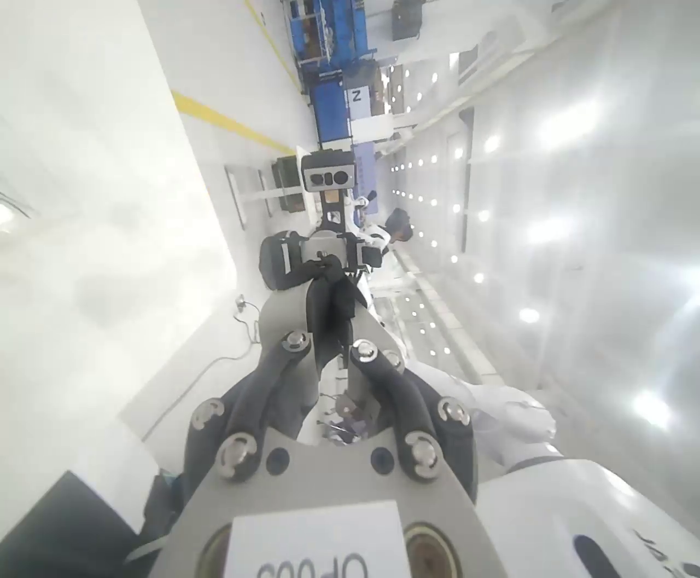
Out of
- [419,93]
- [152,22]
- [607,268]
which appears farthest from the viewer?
[419,93]

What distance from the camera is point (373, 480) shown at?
57 mm

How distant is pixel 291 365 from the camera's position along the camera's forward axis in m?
0.083

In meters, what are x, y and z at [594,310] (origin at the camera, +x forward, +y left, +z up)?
(3.454, -3.645, -0.324)

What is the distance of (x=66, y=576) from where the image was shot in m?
0.437

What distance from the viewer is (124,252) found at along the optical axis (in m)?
0.338

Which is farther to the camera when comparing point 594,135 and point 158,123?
point 594,135

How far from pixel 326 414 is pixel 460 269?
468.2 centimetres

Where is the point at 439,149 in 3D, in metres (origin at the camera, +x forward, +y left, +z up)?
(6.453, -2.718, 3.645)

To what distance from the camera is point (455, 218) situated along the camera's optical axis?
6.245 m

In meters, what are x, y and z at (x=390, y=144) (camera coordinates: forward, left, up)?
(6.625, -1.454, 3.877)

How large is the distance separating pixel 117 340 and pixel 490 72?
665.4 centimetres

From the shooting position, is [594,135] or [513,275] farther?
[513,275]

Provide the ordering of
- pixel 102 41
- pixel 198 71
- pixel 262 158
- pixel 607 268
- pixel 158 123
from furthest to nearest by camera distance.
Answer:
pixel 607 268 > pixel 262 158 > pixel 198 71 > pixel 158 123 > pixel 102 41

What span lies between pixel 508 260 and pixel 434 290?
2538 millimetres

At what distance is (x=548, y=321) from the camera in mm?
4119

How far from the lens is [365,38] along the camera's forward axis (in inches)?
185.70

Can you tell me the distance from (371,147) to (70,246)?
710.9 cm

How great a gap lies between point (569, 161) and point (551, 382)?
11.610 ft

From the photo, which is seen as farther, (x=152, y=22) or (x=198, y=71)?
(x=198, y=71)

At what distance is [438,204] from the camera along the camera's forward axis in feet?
22.391

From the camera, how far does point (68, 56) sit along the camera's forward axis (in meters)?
0.292

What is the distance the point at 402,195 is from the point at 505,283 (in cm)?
371.7
